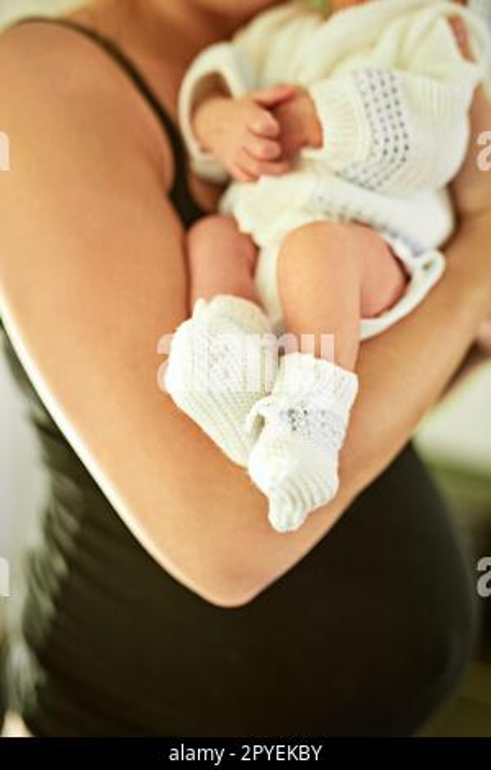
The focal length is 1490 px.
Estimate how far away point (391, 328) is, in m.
0.790
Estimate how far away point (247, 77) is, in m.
0.825
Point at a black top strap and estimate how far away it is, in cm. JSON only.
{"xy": [156, 107], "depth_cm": 80.6}
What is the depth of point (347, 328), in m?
0.732
